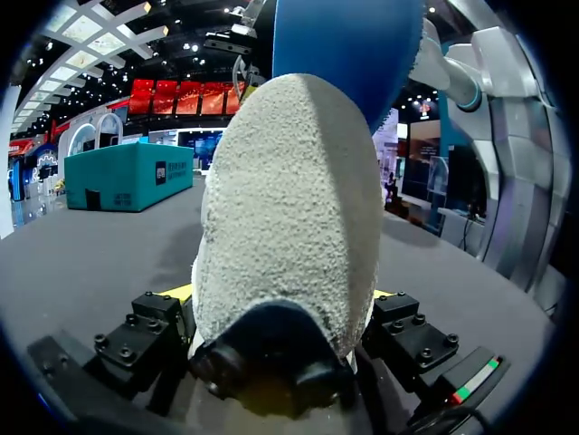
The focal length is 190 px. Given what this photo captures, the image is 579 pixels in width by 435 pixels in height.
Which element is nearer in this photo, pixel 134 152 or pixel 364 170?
pixel 364 170

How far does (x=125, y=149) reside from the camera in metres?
0.266

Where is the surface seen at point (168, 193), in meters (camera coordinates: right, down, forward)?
(-0.305, -0.060, 0.452)

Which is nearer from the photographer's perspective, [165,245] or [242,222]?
[242,222]

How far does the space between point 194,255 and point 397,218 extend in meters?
0.454

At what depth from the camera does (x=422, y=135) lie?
3.437m

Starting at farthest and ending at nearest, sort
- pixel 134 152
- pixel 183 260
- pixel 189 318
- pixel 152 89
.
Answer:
1. pixel 152 89
2. pixel 134 152
3. pixel 183 260
4. pixel 189 318

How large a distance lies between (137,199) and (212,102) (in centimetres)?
603.1

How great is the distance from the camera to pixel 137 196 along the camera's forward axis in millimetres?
302

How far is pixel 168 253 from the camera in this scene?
0.615 ft

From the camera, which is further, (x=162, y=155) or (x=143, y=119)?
(x=143, y=119)

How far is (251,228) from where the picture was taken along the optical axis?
57 mm

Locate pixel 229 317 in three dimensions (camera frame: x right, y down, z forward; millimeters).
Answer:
(-17, 32, 53)

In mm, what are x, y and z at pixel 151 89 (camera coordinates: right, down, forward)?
(-4175, -4055, 4044)

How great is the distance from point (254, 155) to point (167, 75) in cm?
700.5

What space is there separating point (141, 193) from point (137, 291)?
0.280 metres

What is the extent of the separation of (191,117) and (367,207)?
20.760 feet

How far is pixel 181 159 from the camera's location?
516mm

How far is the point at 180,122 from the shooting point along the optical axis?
4796 mm

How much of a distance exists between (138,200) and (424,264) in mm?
502

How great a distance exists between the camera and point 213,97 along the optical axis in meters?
4.844

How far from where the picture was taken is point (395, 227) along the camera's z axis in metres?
0.351

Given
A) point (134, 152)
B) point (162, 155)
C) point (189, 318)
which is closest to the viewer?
point (189, 318)
